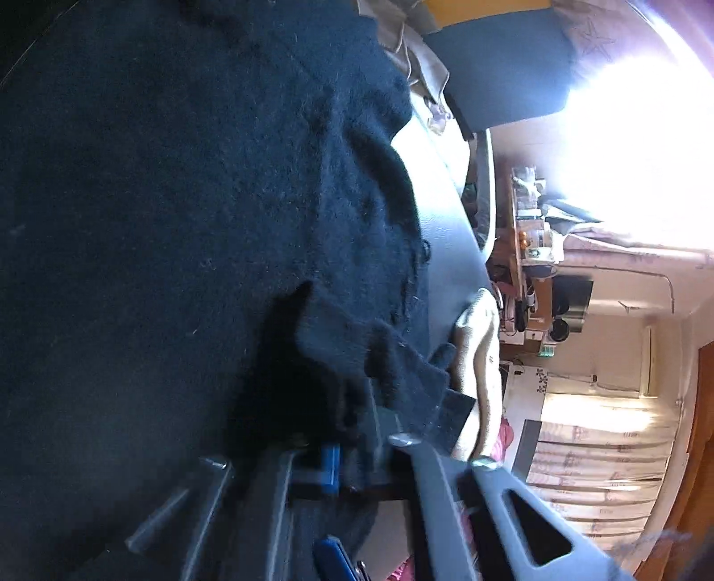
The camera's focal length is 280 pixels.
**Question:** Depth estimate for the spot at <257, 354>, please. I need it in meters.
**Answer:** roughly 0.089 m

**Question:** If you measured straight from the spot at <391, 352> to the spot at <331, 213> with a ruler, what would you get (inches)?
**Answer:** roughly 2.8 in

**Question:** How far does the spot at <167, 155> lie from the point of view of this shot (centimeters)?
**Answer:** roughly 5.6 cm

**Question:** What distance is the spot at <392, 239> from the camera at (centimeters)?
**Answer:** roughly 16.0 cm

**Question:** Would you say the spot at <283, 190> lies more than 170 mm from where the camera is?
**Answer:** no

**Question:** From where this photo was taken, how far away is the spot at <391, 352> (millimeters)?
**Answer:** roughly 134 mm

